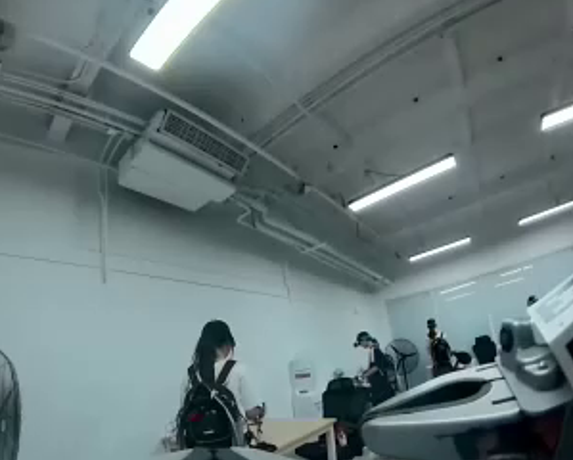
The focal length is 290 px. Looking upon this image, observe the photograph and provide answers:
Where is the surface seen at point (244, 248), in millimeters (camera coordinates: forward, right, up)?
(3594, -514, -216)

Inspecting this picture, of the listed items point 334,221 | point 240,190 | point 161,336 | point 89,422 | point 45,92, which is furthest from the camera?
point 334,221

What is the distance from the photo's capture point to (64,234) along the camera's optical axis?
178.4 cm

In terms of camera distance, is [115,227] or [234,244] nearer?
[115,227]

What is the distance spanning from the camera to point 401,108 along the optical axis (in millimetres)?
3335

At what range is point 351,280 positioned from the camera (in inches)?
252.00

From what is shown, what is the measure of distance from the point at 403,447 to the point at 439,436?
0.024 meters

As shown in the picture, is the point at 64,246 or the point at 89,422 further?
the point at 64,246

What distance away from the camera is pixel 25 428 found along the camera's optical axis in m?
0.975

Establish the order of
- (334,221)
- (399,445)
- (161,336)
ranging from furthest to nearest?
(334,221) → (161,336) → (399,445)

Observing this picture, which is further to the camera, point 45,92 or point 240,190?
point 240,190

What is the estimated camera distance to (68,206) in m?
1.902

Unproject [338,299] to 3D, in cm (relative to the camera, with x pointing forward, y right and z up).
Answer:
(542.8, 99.8, -127.5)

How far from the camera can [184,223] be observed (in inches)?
114.74

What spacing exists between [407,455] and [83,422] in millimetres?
2099

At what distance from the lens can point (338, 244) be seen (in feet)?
17.109

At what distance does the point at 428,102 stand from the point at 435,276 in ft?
14.581

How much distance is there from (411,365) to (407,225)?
2.910 meters

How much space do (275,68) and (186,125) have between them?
3.006ft

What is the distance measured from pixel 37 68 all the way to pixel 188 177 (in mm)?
1404

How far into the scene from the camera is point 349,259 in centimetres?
489.0

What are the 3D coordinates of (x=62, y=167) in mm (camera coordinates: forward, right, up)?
(1973, -1773, 620)

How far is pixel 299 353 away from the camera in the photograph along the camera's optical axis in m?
3.731
